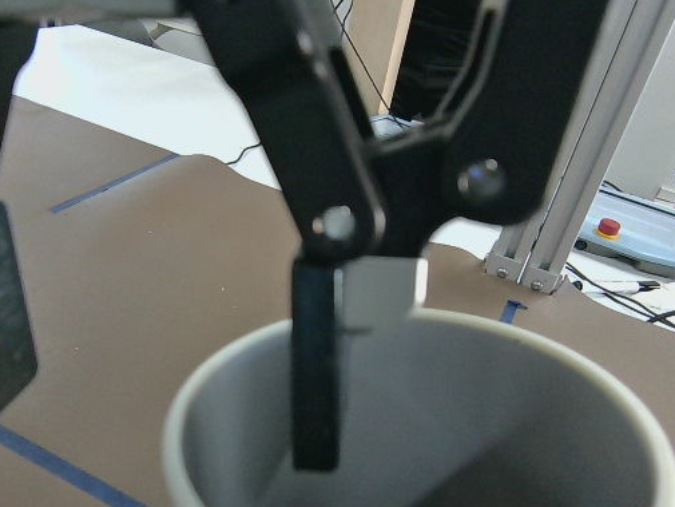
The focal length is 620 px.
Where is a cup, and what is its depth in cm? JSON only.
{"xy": [504, 474], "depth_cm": 14.0}
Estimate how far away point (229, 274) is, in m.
0.520
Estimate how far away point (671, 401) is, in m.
0.476
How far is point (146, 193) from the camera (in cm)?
61.8
